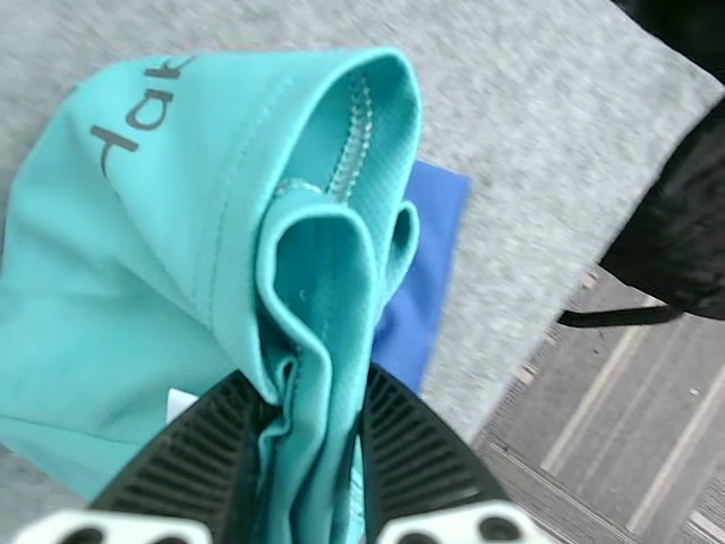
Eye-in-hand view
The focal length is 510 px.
<question>Can you tell if the blue shirt at (x=426, y=262) is more than 20 cm away from the camera? (Y/N)</question>
<answer>Y</answer>
<question>Work out how far the spot at pixel (x=22, y=26) is from the camera's viewpoint. Report lengths in cm.</question>
<answer>The spot at pixel (x=22, y=26) appears at a camera distance of 23.0 cm.</answer>
<question>Can you tell how far the striped floor at (x=634, y=443) is from the camera in cm?</question>
<answer>The distance from the camera to the striped floor at (x=634, y=443) is 110.2 cm.</answer>
<question>distance from camera to the spot at pixel (x=615, y=517) in cm?</question>
<answer>Looking through the camera, the spot at pixel (x=615, y=517) is about 109.4 cm away.</answer>
<question>depth of the spot at pixel (x=66, y=52)
Report lengths in cm.</question>
<answer>The depth of the spot at pixel (x=66, y=52) is 23.4 cm.</answer>
<question>Depth estimate for the spot at pixel (x=655, y=462), please. Report lengths in cm.</question>
<answer>Along the camera's viewing axis, the spot at pixel (x=655, y=462) is 111.0 cm out.</answer>
<question>Is the spot at pixel (x=683, y=173) less than 30 cm out from the lens? (Y/N)</question>
<answer>N</answer>
<question>Please compare the spot at pixel (x=449, y=523) and the spot at pixel (x=526, y=333) and say which is nearer to the camera.</question>
<answer>Between the spot at pixel (x=449, y=523) and the spot at pixel (x=526, y=333), the one that comes first in depth is the spot at pixel (x=449, y=523).</answer>
